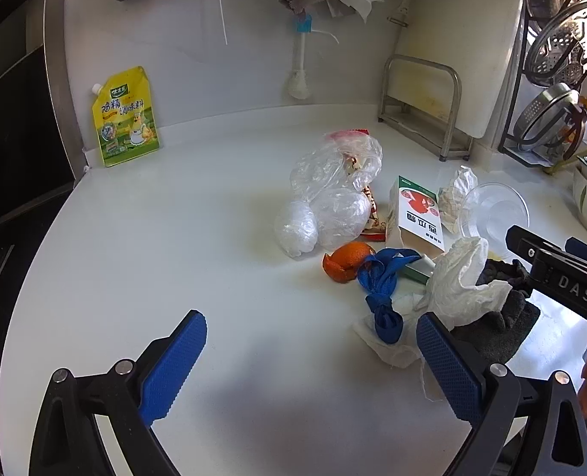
Input: I want to know how far the orange peel @ column 348, row 262 is from the camera. (in centimeters) Tell me briefly.
Output: 19.6 centimeters.
Input: I want to know how far the white counter @ column 162, row 253 is from the camera. (in centimeters) Tell me briefly.
Output: 23.6 centimeters.
Input: I want to know how far the blue strap @ column 383, row 291 is from the camera. (in centimeters) Tell me briefly.
Output: 17.8 centimeters.
Input: I want to know how far the white-and-green carton @ column 419, row 215 is from the camera. (in centimeters) Tell me briefly.
Output: 22.1 centimeters.
